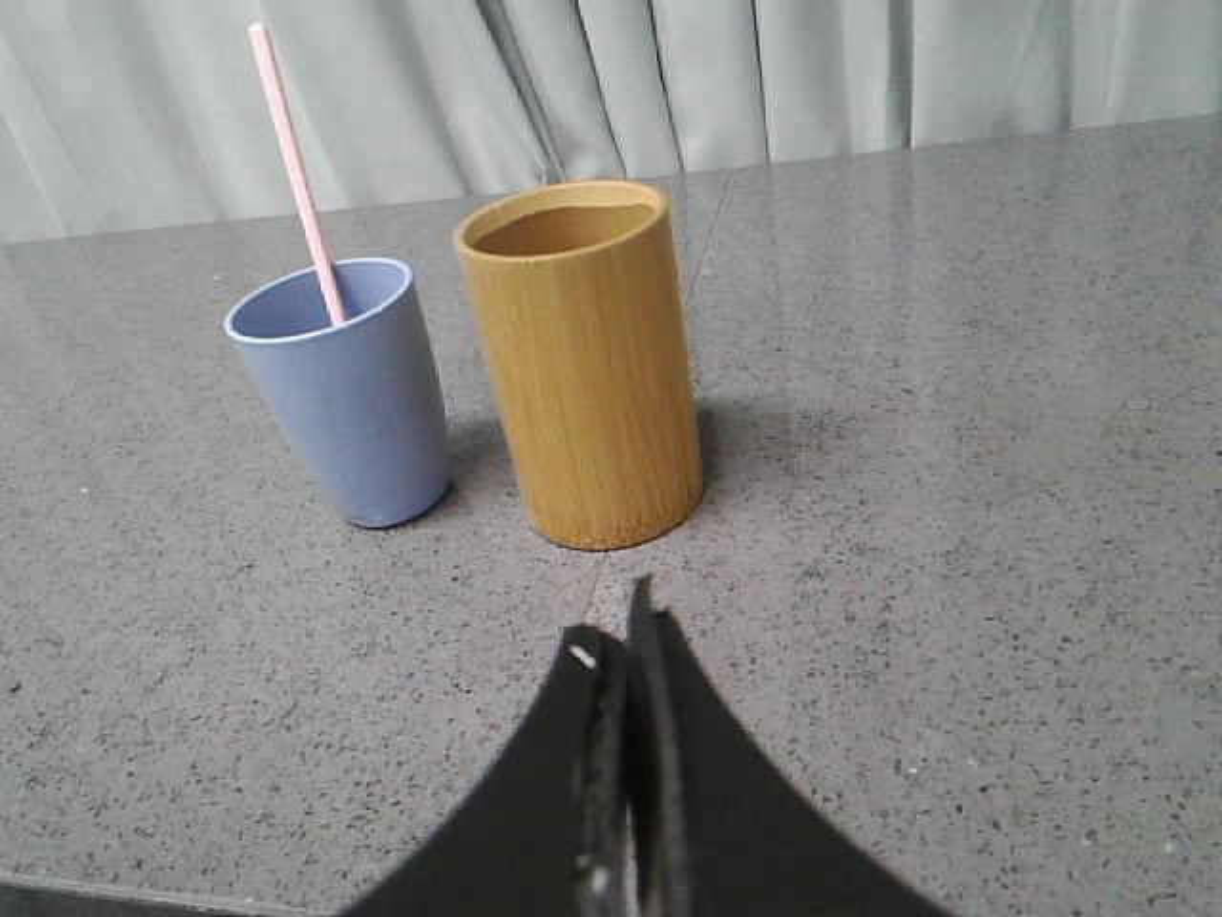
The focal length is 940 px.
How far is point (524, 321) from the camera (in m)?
0.33
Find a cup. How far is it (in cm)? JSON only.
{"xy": [350, 390], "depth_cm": 37.9}
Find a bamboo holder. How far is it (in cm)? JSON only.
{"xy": [566, 262], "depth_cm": 31.9}
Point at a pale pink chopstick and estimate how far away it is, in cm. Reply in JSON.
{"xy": [260, 39], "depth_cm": 36.1}
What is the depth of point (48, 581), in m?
0.44
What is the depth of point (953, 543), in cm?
35.7
